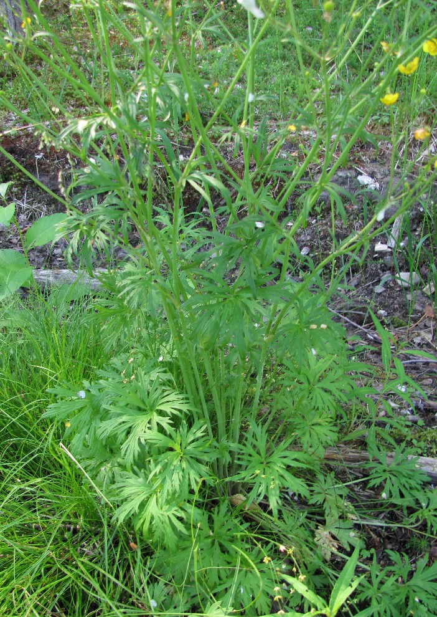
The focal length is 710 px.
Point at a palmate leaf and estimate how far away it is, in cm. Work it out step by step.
Pixel: (269, 467)
Edges: (246, 433), (305, 497)
Size in pixels = sqrt((305 - 246)^2 + (497 - 433)^2) = 87 px
True size: about 13.1 cm
Depth = focal length * true size / size in pixels = 710 * 13.1 / 87 = 106.9 cm
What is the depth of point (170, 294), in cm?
102.8
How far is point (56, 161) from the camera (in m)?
1.86
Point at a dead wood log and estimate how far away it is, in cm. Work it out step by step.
Pixel: (67, 278)
Edges: (33, 277), (106, 272)
Size in pixels = sqrt((106 - 33)^2 + (277 - 272)^2) = 73 px
True size: about 16.6 cm
Depth = focal length * true size / size in pixels = 710 * 16.6 / 73 = 161.5 cm
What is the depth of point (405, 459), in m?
1.16
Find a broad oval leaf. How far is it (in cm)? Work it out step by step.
Pixel: (43, 230)
Edges: (27, 245), (64, 214)
Size in pixels = sqrt((64 - 27)^2 + (245 - 214)^2) = 48 px
True size: about 10.4 cm
Depth = focal length * true size / size in pixels = 710 * 10.4 / 48 = 153.8 cm
